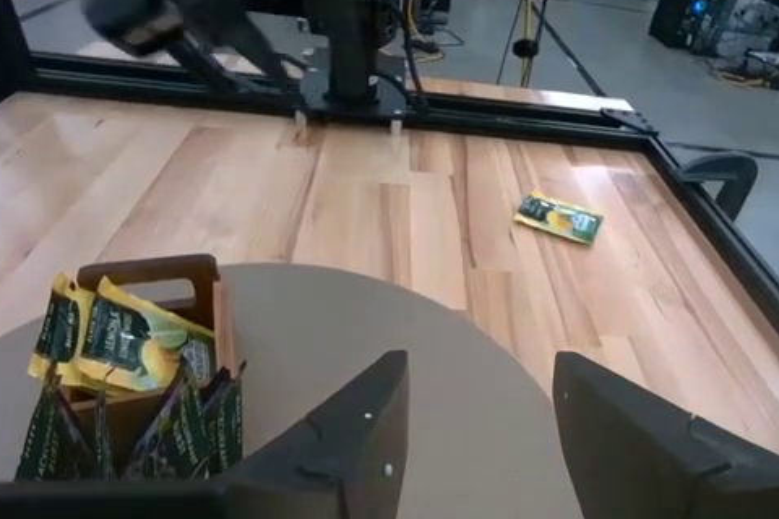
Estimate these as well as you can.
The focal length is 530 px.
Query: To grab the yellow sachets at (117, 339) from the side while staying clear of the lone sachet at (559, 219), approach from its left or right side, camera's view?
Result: Left.
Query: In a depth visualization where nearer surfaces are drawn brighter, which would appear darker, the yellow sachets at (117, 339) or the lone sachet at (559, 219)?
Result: The lone sachet.
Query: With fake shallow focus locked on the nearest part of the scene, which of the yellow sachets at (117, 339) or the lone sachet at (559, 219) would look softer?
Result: The lone sachet.
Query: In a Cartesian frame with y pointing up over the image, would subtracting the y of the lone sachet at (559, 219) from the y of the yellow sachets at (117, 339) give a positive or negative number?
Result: Negative.
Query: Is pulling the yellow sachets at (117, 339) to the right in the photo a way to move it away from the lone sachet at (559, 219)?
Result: No.
